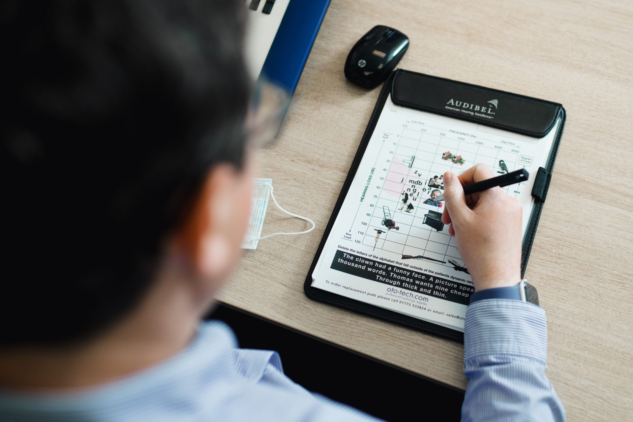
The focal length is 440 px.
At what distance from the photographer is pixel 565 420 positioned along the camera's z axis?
56cm

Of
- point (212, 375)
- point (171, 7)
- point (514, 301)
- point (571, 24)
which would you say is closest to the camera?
point (171, 7)

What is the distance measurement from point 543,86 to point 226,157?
0.69 meters

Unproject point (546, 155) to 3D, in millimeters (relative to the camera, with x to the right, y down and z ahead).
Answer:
(371, -89, 709)

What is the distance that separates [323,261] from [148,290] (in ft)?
1.30

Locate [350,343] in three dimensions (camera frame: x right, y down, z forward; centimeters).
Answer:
(5, 19, 63)

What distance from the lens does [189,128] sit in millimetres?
266

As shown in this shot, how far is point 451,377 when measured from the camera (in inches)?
23.6

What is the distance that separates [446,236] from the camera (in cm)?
68

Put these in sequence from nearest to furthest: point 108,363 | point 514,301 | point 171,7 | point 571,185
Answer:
point 171,7 < point 108,363 < point 514,301 < point 571,185

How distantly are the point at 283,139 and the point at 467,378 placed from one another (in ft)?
1.64

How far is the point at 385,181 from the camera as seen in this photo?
2.39 feet

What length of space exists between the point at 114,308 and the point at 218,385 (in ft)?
0.58

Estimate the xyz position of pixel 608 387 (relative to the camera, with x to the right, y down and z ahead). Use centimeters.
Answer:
(38, 23, 57)

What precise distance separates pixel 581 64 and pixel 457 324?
54 cm

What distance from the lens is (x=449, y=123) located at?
762 mm

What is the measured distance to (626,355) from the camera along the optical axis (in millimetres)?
583

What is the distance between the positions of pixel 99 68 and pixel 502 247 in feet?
1.82

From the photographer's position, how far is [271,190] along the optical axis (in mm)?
766

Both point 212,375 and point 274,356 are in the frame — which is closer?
point 212,375

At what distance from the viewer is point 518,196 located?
68 cm

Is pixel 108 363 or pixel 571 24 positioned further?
pixel 571 24

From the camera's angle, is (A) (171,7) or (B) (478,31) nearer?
(A) (171,7)
